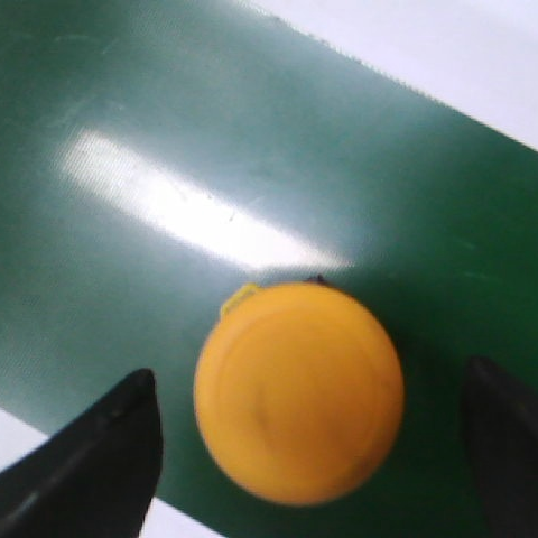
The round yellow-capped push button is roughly 4.3 centimeters across.
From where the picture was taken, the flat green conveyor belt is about 17.3 centimeters away.
